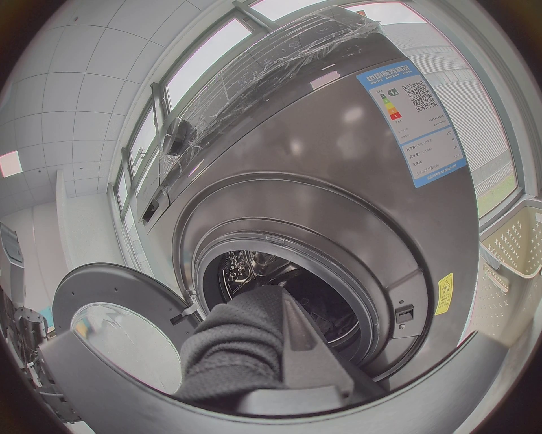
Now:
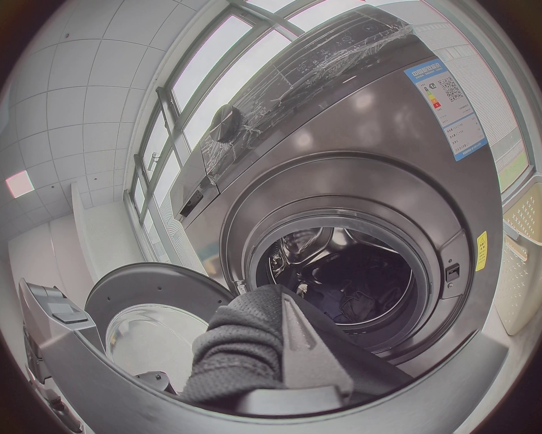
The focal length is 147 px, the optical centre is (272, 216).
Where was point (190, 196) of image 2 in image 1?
[149, 203]
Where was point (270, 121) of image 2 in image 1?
[208, 138]
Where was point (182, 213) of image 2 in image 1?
[144, 217]
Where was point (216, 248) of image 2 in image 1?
[170, 257]
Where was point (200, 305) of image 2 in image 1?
[152, 310]
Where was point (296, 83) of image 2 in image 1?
[232, 98]
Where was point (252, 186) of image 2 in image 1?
[195, 201]
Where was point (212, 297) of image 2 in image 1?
[164, 305]
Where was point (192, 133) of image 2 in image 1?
hidden
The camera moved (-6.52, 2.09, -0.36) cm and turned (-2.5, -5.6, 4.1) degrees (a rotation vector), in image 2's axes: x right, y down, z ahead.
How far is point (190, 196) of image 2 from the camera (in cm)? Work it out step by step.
Match in image 1: (149, 203)
Lens distortion: too large to triangulate
Estimated depth ≈ 28.1 cm
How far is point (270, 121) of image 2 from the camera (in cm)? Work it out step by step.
Match in image 1: (208, 138)
Lens distortion: too large to triangulate
Estimated depth ≈ 16.2 cm
